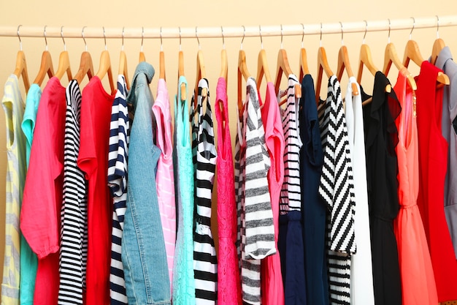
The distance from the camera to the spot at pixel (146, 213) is 1.69 m.
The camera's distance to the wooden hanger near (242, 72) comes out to 1.94 m.
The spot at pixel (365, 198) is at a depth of 1.79 m.
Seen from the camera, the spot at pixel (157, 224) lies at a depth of 1.70 m.
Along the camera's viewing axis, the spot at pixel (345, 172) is 1.75 m out.
